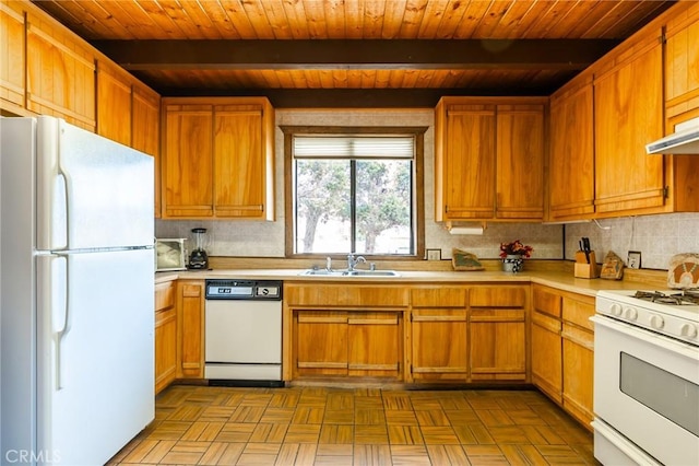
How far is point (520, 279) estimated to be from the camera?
9.72 ft

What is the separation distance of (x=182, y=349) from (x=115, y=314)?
116 cm

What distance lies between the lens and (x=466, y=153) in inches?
128

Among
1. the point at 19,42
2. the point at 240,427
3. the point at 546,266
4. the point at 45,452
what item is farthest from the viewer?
the point at 546,266

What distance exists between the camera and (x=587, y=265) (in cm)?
287

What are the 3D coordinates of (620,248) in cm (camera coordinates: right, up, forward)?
(200, -12, 284)

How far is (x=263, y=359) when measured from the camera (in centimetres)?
301

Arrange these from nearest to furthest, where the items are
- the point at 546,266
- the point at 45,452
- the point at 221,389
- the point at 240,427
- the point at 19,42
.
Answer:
the point at 45,452 < the point at 19,42 < the point at 240,427 < the point at 221,389 < the point at 546,266

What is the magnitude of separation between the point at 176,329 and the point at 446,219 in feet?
7.76

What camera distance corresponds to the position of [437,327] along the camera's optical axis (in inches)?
117

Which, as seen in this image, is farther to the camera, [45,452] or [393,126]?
[393,126]

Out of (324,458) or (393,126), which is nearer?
(324,458)

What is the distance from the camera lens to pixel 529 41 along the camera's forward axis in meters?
2.65

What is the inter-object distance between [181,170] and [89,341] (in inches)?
72.1

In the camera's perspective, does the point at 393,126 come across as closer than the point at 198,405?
No

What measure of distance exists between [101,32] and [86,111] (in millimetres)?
629

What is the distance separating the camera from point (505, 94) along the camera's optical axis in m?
3.47

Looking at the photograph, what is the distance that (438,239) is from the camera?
3607 mm

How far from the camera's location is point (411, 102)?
3.50 meters

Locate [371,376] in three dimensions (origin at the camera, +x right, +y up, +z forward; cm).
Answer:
(17, -112, 301)

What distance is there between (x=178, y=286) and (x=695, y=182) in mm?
3390

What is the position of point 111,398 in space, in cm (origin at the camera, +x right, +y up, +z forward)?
(-121, -84, 197)

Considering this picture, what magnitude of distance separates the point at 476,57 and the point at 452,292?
5.57 ft
